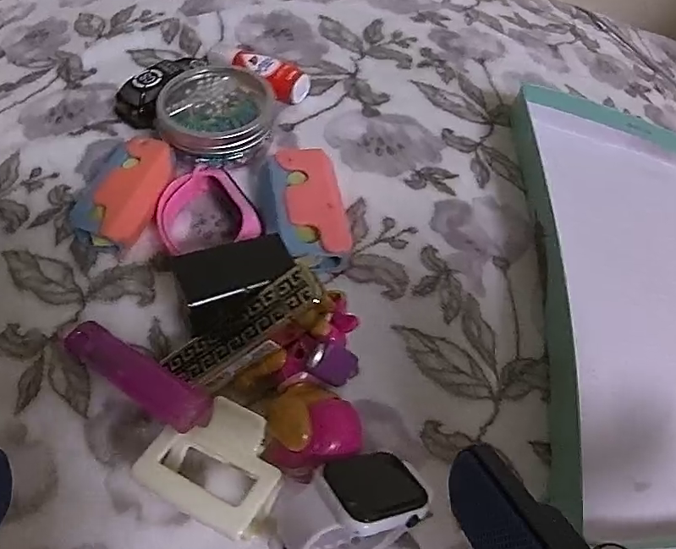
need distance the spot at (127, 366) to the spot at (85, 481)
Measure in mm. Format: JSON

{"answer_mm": 56}

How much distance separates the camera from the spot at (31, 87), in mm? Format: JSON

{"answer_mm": 319}

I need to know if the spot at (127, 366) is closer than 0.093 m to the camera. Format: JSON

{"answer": false}

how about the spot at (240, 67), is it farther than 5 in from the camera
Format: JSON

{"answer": true}

